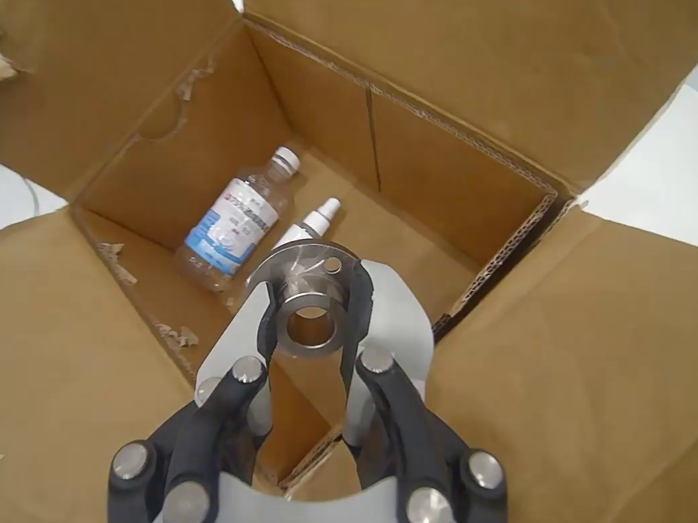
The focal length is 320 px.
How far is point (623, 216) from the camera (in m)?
0.29
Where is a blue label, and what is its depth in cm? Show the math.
Location: (240, 219)
Opposite edges: (206, 260), (259, 194)
Size in the image = sqrt((259 - 206)^2 + (260 - 194)^2) = 85 px
Physical size: about 9.0 cm
Distance = focal length * physical size / size in the image = 320 * 9.0 / 85 = 33.9 cm
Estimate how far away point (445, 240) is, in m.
0.33
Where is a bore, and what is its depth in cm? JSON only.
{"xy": [307, 268], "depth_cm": 12.6}
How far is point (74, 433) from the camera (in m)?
0.18
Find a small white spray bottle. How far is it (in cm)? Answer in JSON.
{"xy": [320, 213], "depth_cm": 35.2}
